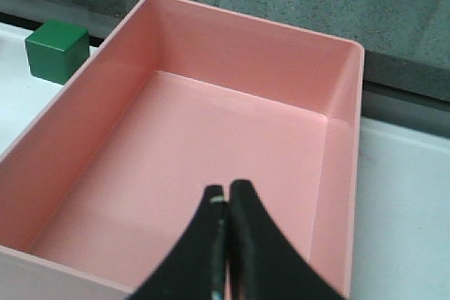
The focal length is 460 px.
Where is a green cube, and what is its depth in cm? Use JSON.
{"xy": [56, 46], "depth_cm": 50.2}
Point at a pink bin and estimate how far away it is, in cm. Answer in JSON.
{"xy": [199, 95], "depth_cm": 53.4}
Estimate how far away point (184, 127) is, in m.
0.49
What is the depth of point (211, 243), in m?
0.08
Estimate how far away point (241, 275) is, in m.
0.08
